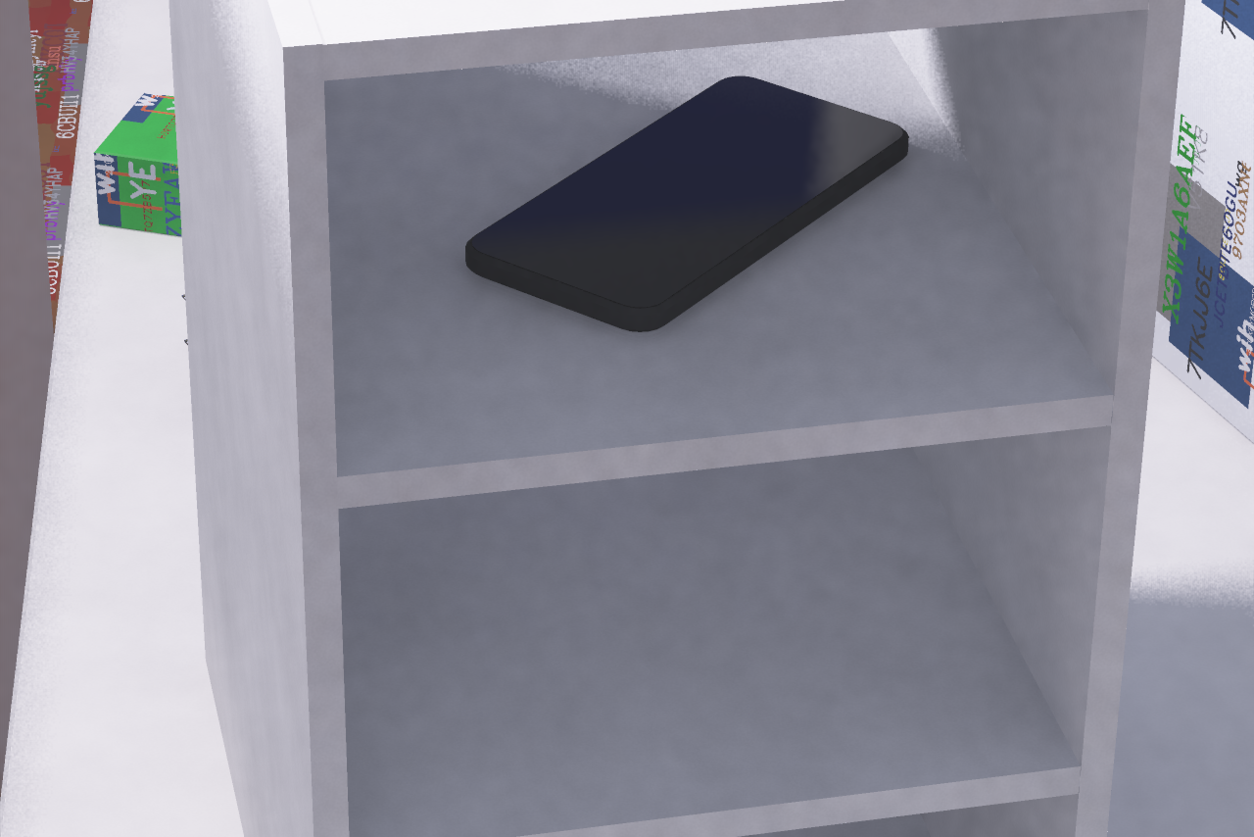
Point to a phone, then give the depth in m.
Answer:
[686,203], 1.214 m

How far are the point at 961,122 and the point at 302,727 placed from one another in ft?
0.974

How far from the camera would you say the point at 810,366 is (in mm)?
1147

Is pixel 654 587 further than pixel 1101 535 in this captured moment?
Yes

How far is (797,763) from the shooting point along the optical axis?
120.4cm

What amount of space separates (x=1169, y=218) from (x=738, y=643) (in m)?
0.476

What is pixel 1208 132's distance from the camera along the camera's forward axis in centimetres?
162.0

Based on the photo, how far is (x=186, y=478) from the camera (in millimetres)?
1610

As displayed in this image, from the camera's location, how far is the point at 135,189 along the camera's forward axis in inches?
70.01

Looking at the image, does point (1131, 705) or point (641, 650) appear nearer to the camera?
point (641, 650)

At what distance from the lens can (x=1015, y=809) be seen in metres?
1.281

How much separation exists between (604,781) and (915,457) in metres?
0.217

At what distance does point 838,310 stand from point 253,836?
327 mm

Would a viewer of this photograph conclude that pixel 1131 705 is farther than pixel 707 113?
Yes

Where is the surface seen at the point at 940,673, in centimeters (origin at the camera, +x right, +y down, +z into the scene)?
(10.0, 8.2, 124.6)

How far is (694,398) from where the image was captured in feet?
3.708

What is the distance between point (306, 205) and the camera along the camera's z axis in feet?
3.427

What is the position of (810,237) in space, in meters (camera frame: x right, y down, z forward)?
(0.057, -0.056, 1.213)
